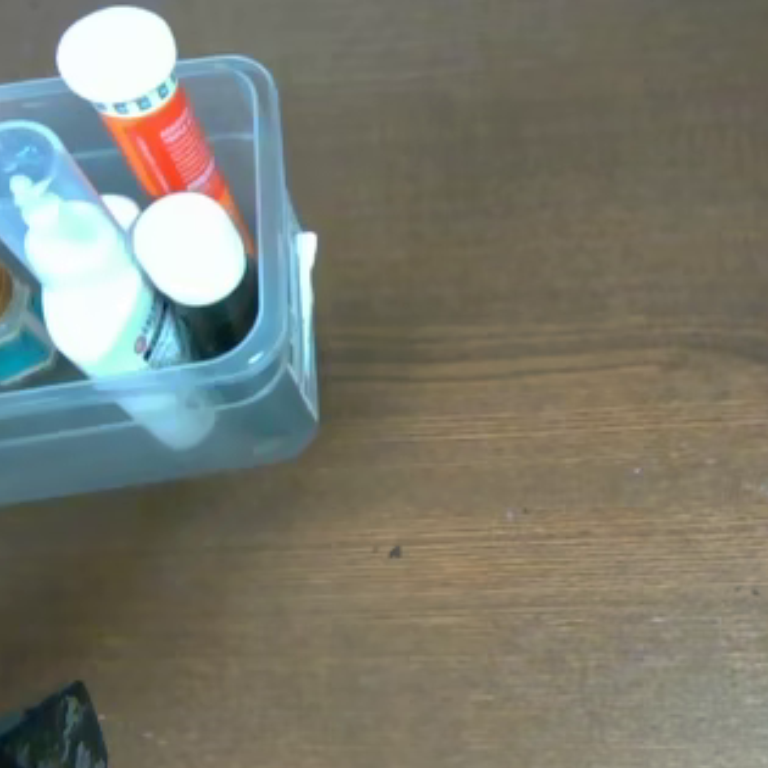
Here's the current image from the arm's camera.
Edge to edge, the white cap @ (186, 242) spans 30 millimetres.
